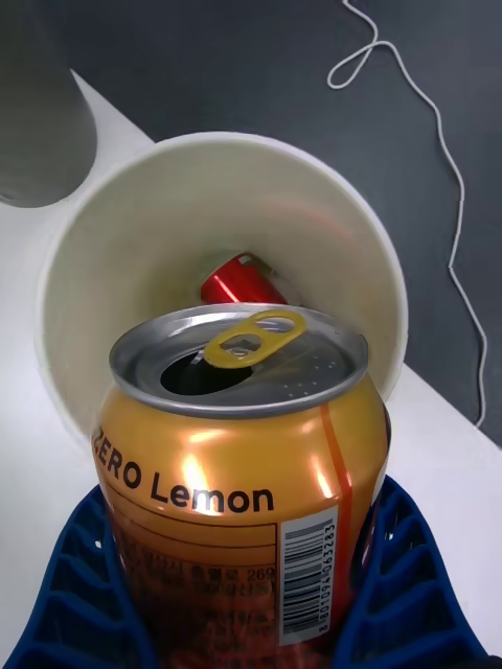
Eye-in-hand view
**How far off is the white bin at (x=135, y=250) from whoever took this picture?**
around 304 mm

